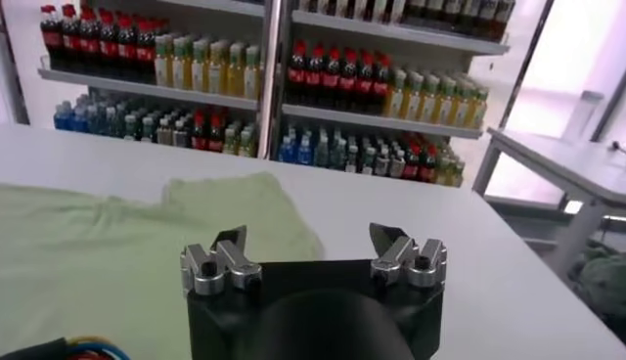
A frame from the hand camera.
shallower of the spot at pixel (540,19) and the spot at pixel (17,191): The spot at pixel (17,191)
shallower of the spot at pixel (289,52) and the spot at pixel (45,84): The spot at pixel (289,52)
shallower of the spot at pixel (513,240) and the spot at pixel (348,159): The spot at pixel (513,240)
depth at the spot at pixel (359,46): 1.58 meters
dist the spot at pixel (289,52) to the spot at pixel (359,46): 0.43 meters
